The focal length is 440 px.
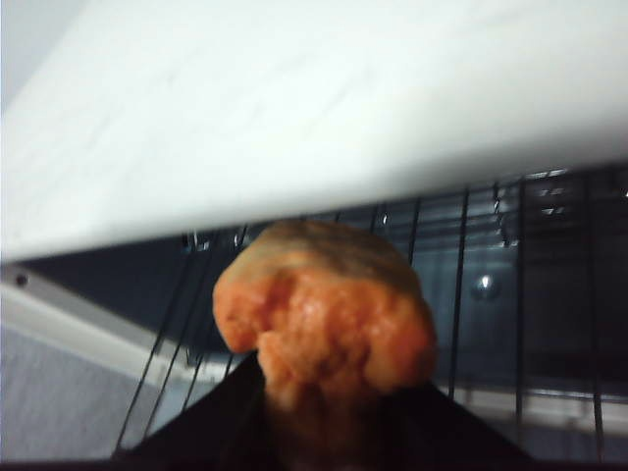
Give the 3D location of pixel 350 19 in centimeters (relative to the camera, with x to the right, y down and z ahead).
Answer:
(0.5, -3.7, 7.7)

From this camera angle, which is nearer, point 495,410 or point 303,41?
point 303,41

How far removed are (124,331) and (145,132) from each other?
187 mm

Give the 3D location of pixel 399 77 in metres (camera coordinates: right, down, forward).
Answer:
(0.011, -0.022, 0.061)

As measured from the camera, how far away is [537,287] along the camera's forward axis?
8.48 inches

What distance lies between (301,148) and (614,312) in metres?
0.188

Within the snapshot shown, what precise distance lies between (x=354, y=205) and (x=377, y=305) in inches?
0.97

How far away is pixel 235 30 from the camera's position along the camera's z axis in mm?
106

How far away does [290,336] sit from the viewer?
7.9cm

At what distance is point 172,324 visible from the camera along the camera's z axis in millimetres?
278

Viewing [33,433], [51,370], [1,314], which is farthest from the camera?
[51,370]

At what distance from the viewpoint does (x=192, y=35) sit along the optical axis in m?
0.124

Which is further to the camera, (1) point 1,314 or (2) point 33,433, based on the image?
(2) point 33,433

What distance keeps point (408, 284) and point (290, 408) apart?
0.032 m

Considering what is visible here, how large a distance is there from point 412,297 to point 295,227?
3.2 cm

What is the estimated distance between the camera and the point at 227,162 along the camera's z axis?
7.5cm

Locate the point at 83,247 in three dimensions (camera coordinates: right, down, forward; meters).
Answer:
(-0.054, 0.003, 0.101)

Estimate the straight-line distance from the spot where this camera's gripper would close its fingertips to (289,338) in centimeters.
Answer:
4.6

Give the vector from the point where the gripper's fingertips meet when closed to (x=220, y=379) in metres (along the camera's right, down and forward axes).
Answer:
(-0.062, 0.058, 0.144)

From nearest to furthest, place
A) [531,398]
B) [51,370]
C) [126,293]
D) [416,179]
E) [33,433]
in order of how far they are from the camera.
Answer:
1. [416,179]
2. [531,398]
3. [126,293]
4. [33,433]
5. [51,370]

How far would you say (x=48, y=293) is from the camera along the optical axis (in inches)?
8.90

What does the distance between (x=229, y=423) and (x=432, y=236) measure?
205 millimetres

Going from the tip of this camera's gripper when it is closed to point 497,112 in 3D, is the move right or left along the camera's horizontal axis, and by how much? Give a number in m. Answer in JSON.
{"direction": "right", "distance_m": 0.018}

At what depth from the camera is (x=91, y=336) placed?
24.8 centimetres

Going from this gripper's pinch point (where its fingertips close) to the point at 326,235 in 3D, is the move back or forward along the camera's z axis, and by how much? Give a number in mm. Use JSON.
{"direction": "back", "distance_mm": 27}

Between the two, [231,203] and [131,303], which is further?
[131,303]

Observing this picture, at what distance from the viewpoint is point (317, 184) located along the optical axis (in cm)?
6.1
